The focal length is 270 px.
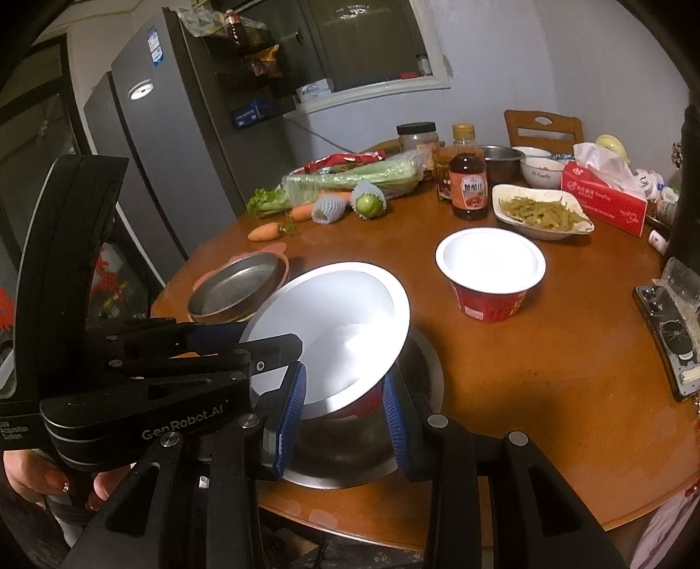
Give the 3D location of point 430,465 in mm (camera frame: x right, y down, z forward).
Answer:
(24, 47, 64)

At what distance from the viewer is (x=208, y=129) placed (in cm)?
79.2

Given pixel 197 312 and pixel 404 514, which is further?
pixel 197 312

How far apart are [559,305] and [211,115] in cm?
119.0

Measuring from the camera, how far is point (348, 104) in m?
1.161

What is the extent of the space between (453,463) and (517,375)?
0.172 meters

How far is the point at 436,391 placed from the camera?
0.154 metres

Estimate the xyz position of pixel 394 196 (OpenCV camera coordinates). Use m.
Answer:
(0.098, -0.204, 0.504)

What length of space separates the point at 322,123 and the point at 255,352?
1507 millimetres

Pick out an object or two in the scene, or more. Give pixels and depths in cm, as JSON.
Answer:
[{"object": "steel bowl", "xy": [423, 372], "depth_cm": 17.2}, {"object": "steel pan", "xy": [236, 289], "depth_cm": 35.1}]

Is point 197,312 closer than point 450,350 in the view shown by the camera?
No

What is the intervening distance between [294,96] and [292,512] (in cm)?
165.5

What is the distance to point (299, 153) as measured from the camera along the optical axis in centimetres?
139.9

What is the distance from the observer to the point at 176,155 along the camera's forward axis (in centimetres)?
84.4

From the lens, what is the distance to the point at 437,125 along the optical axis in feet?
3.715

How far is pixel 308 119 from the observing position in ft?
4.113

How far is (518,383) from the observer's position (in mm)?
180

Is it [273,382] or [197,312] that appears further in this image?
[197,312]
